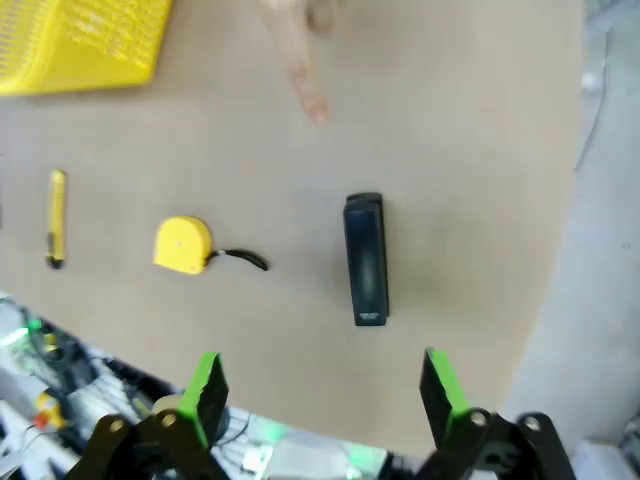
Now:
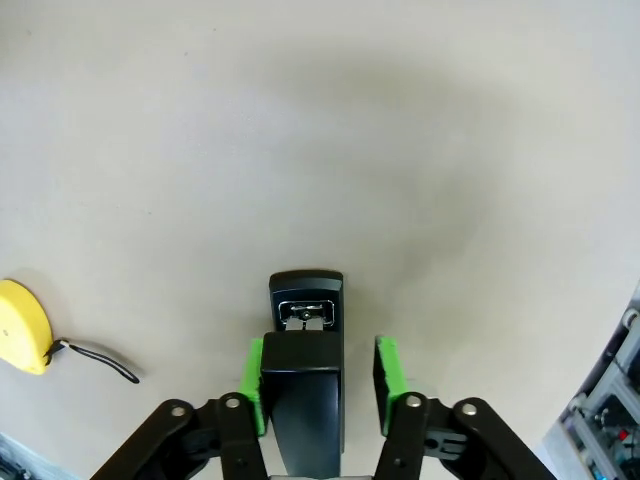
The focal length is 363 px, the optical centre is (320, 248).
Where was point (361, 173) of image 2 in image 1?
[385, 145]
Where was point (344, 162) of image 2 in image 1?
[378, 140]
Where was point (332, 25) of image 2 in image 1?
[368, 83]
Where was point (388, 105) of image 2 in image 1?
[394, 114]
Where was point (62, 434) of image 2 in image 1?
[189, 341]
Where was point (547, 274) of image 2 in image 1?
[491, 191]
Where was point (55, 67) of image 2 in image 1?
[235, 100]
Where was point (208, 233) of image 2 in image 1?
[317, 177]
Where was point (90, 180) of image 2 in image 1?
[255, 154]
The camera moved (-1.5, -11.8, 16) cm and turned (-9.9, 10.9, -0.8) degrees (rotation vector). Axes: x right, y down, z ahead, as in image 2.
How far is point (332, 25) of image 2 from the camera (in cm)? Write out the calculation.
Match in image 1: (368, 83)
Lens distortion: too large to triangulate
Depth ≈ 12.3 cm
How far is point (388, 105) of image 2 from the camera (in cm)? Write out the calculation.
Match in image 1: (394, 114)
Lens distortion: too large to triangulate
Depth ≈ 13.4 cm
